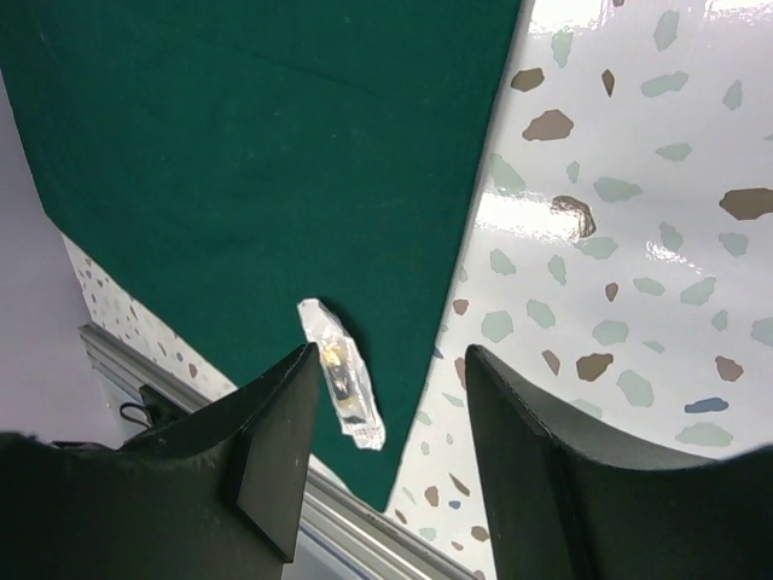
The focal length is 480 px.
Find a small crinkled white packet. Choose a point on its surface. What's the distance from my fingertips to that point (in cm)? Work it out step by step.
Where the fingertips would meet: at (391, 354), depth ≈ 14.9 cm
Small crinkled white packet: at (344, 369), depth ≈ 32.6 cm
Forward = object depth - fingertip depth = 32.6 - 14.9 = 17.7 cm
Right of the fingertips ≈ -3.4 cm
Down from the fingertips ≈ 3.1 cm
Distance = √(forward² + right² + down²) = √(17.7² + (-3.4)² + 3.1²) = 18.3 cm
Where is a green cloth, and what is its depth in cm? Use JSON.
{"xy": [250, 157], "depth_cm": 31.3}
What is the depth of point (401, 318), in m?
0.281
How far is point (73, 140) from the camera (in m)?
0.482
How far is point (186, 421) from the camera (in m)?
0.087
